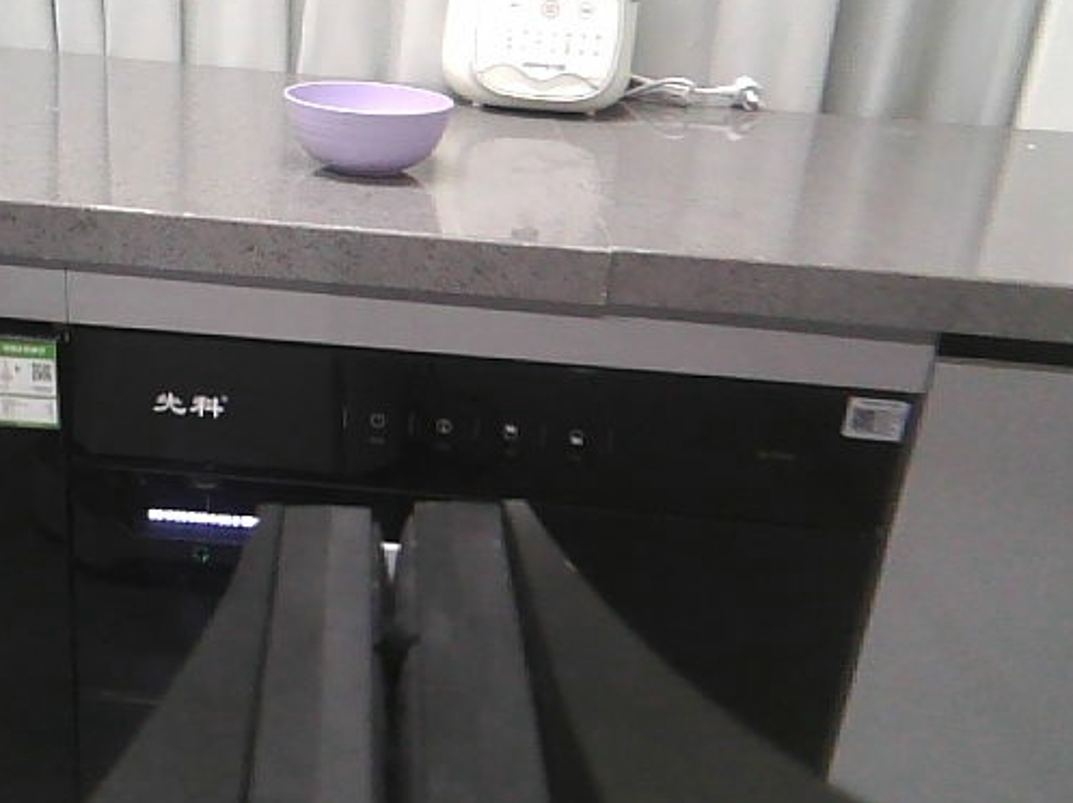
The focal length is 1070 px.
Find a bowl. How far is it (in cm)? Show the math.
Location: (372, 126)
Opposite edges: (294, 128), (445, 128)
Apparent size = 445 - 294 = 151 px
Real size ~ 11.4 cm
Depth = focal length * real size / apparent size = 1070 * 11.4 / 151 = 80.8 cm
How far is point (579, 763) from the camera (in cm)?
7.2
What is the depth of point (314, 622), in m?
0.09
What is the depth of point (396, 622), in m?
0.10
